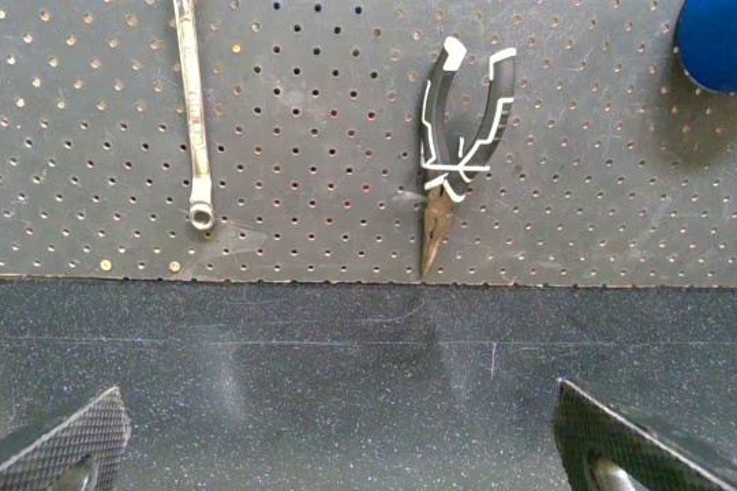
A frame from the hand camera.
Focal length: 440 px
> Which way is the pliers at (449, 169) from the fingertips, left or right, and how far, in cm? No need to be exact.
My estimate is 6 centimetres right.
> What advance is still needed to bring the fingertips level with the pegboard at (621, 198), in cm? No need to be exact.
26 centimetres or so.
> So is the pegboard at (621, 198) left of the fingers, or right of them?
right
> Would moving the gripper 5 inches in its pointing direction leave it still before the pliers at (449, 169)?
Yep
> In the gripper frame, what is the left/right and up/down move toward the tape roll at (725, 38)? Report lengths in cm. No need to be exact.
It's 23 centimetres right and 7 centimetres up in the gripper's frame.
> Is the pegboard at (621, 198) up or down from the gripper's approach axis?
In gripper coordinates, the vertical direction toward the pegboard at (621, 198) is down.
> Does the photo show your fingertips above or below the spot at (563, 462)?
The fingertips appear above the spot at (563, 462) in the photo.
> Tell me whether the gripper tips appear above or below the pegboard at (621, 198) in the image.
In the image, the gripper tips are below the pegboard at (621, 198).
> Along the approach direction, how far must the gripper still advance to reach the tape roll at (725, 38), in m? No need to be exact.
Approximately 0.24 metres.
